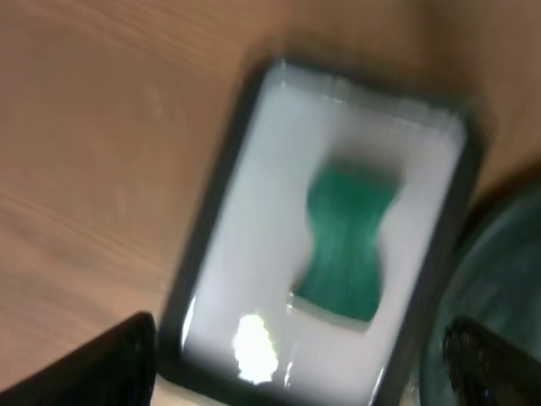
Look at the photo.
Are you pointing at the green sponge closely enough that the miss is under 3.5 centimetres? Answer yes or no.
No

Test item: indicate whether the small rectangular black-rimmed tray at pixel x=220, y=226 is located left or right of the gripper.
Left

What distance along the pointing axis separates the jaws from the green sponge, in cm? A rough figure will do. Don't use digits.
Seventeen centimetres

depth of the small rectangular black-rimmed tray
Use cm. A rough figure will do. Don't use digits.
Thirty-two centimetres

